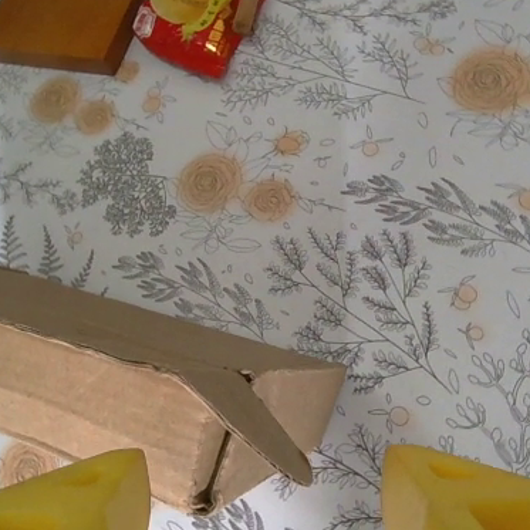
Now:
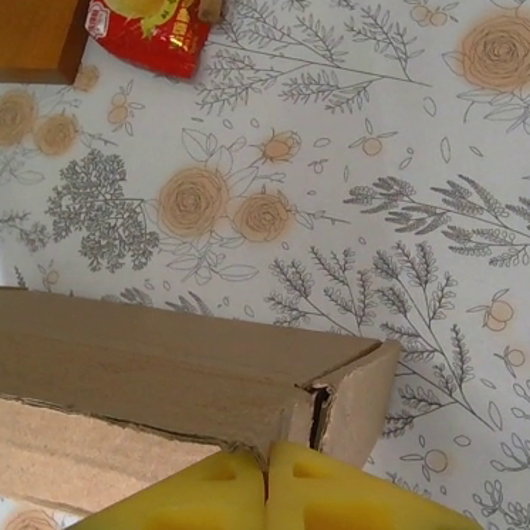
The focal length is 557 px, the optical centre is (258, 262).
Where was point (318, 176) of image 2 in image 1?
[321, 170]
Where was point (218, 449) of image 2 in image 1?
moved
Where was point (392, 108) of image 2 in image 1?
[391, 119]
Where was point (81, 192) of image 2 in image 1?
[111, 167]
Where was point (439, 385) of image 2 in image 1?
[408, 352]
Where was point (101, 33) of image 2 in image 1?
[146, 33]
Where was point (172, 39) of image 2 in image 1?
[207, 44]
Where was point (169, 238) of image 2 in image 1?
[185, 211]
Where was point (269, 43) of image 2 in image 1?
[290, 56]
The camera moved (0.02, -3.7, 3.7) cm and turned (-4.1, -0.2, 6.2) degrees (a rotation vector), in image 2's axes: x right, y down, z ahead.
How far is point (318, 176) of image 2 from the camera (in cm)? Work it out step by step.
In image 1: (321, 170)
Lens distortion: small
Without the rotation = (321, 170) rotated by (4.1, 0.2, -6.2) degrees = (311, 122)
Shift in y = 122 − 176 = -54 px
Pixels from centre = 122 − 262 = -140 px
Depth = (focal length × move down − pixels from centre × move ahead) ÷ shift = (557 × (-3.7) − (-140) × 3.7) ÷ (-54) = (-2060.9 − (-518)) ÷ (-54) = -1542.9 ÷ (-54) = 28.6 cm
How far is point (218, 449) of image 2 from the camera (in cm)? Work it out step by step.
In image 1: it moved, so can't triangulate
Depth ≈ 8.6 cm
